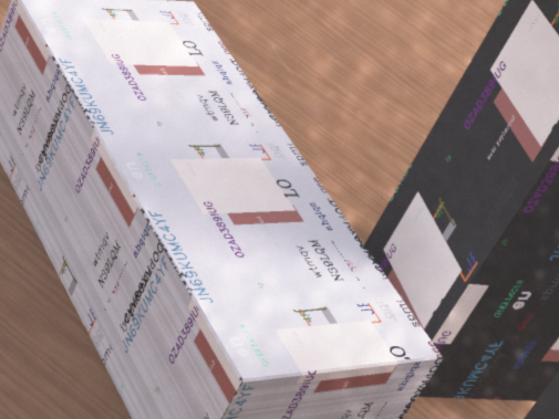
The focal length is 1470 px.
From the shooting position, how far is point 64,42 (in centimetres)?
56.6

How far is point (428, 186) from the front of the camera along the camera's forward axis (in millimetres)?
576

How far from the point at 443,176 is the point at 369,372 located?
0.106m

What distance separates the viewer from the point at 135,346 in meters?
0.513

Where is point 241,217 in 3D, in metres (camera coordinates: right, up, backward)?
(-0.014, -0.003, -0.526)

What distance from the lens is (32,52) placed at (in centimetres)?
56.9

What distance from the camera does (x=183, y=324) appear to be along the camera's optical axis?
48.7 cm

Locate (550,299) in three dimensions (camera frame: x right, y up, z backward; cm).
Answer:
(10.4, -3.5, -57.0)

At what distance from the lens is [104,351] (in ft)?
1.742

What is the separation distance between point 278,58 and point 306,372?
0.304 metres

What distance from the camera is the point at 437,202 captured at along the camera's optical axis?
57.0 cm

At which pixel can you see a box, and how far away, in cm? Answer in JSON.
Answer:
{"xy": [198, 245], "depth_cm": 50.3}

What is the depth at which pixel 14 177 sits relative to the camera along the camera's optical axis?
586 millimetres
